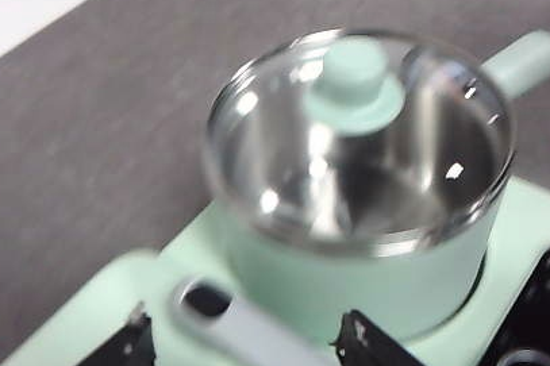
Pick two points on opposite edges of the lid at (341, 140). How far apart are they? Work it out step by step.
True span: about 15.4 cm
Opposite edges: (207, 132), (512, 152)
Span in pixels = sqrt((512 - 207)^2 + (152 - 132)^2) = 306 px
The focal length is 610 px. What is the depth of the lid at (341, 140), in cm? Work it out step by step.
Depth = focal length * true span / span in pixels = 610 * 15.4 / 306 = 30.7 cm
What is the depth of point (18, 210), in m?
0.513
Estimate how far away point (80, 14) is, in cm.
70.7
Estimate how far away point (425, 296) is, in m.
0.306
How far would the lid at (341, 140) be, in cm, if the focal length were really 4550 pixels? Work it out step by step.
Depth = focal length * true span / span in pixels = 4550 * 15.4 / 306 = 229.0 cm
